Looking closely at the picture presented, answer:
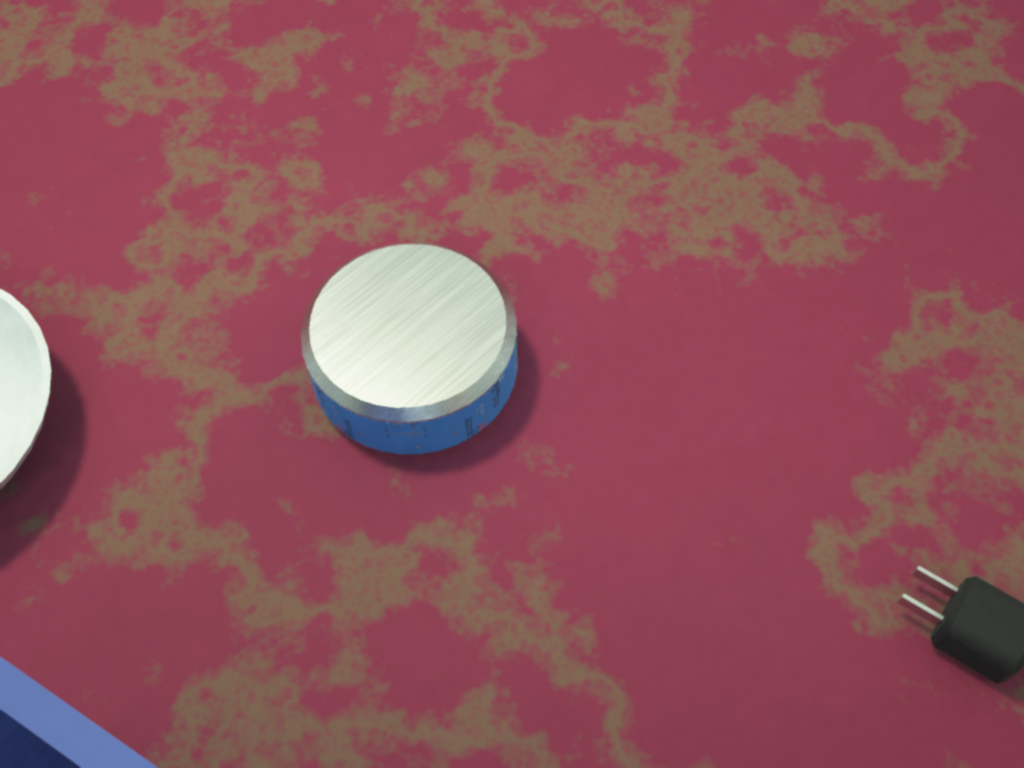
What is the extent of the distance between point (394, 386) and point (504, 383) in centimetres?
4.5

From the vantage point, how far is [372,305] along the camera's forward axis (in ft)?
1.439

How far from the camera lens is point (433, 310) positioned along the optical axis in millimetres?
437

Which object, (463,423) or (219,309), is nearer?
(463,423)

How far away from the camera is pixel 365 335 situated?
0.431 m

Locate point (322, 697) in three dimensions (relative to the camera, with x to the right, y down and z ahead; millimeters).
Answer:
(-67, 111, 394)

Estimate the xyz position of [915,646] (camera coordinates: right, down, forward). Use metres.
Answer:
(0.146, 0.095, 0.401)

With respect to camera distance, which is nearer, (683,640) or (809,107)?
(683,640)

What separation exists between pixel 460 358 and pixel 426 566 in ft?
0.262

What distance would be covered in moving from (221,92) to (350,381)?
0.685ft

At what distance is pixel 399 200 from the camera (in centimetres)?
51.2

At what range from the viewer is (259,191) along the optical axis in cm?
51.6

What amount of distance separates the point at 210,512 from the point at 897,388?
281mm

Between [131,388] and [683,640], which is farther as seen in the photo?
[131,388]

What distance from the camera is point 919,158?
1.709 feet

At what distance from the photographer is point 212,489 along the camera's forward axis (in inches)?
17.20

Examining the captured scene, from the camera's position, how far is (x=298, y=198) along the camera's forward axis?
0.513 meters
